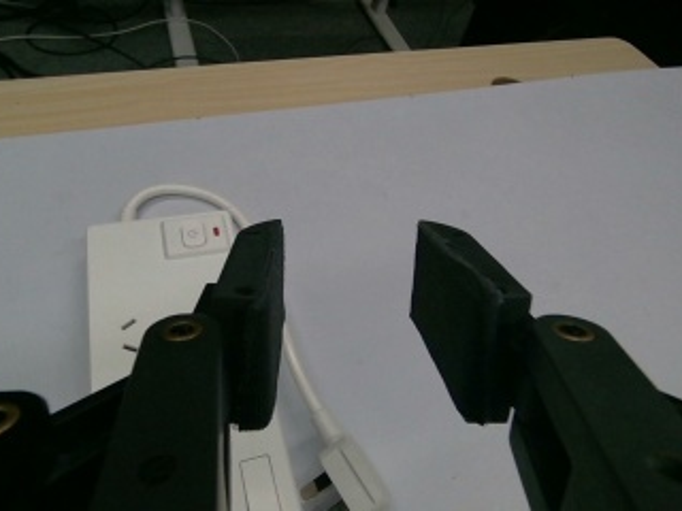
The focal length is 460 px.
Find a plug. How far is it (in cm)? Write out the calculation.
Pixel: (350, 471)
Endpoints: (338, 488), (373, 467)
Apparent size = √((373 - 338)² + (488 - 467)²) = 41 px
True size ≈ 1.8 cm
Distance from the camera = focal length · true size / apparent size = 460 · 1.8 / 41 = 20.2 cm
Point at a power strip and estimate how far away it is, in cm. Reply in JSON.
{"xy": [156, 256], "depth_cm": 26.7}
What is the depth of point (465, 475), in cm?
24.8
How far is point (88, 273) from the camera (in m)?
0.256
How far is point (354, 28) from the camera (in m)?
1.683
